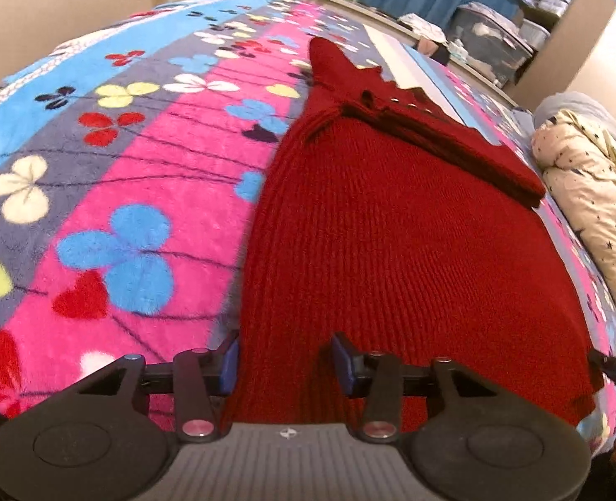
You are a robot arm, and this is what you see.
**Question:** Measure how far the spot at pixel (114, 193) and the dark red knitted sweater located at (403, 244) are from each other. Answer in centimetres.
**Answer:** 21.4

**Question:** The dark red knitted sweater located at (403, 244) or the spot at pixel (501, 174): which one is nearer the camera?
**Answer:** dark red knitted sweater located at (403, 244)

**Question:** Give me the depth of the spot at pixel (114, 193). Answer in centimetres.
**Answer:** 17.4

